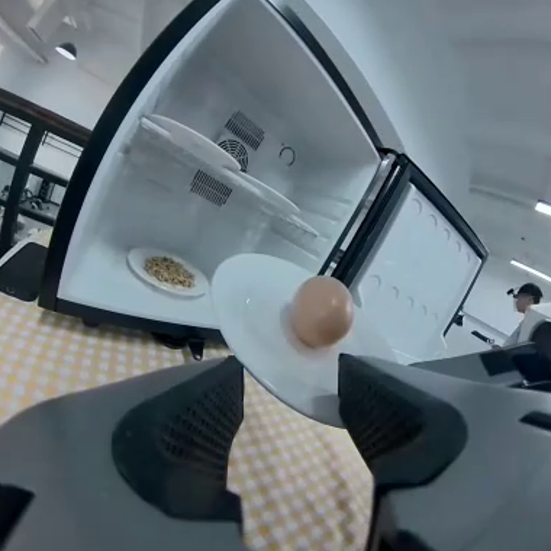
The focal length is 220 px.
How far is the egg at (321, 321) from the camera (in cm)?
12.8
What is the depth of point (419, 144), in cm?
187.6
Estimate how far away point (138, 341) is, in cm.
26.8
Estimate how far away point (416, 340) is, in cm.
47.9
